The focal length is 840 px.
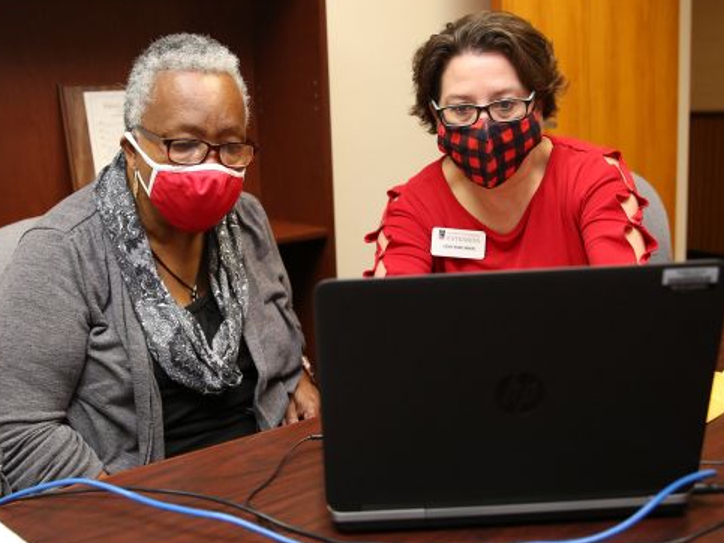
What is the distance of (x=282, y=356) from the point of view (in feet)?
4.79

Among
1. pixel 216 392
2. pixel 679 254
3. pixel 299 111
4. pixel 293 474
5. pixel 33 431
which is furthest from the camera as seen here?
pixel 679 254

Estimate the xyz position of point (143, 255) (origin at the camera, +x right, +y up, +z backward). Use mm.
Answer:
(-341, 24, -1284)

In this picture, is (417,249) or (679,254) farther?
(679,254)

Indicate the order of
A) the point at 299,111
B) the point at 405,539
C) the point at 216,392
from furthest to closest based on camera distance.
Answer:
the point at 299,111, the point at 216,392, the point at 405,539

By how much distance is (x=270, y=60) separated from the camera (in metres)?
2.40

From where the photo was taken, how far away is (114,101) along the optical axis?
2.17m

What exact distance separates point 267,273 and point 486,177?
0.44m

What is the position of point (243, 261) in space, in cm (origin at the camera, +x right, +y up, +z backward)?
(-21, 2, -149)

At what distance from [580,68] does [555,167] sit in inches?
53.8

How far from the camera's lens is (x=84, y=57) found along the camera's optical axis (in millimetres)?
2155

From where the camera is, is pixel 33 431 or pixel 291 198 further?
pixel 291 198

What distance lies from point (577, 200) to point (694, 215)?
14.5 feet

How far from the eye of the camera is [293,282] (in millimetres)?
2408

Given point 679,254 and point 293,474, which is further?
point 679,254

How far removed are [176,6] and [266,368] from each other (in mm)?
1329

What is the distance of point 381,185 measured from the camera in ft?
9.27

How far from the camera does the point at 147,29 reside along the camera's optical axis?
2260 millimetres

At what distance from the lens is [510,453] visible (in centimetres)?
77

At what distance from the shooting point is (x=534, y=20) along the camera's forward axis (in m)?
2.68

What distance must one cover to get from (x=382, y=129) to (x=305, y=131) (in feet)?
1.78

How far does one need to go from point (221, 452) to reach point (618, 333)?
50 cm

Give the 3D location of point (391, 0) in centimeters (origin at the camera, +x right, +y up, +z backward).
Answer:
(10, 88, -274)
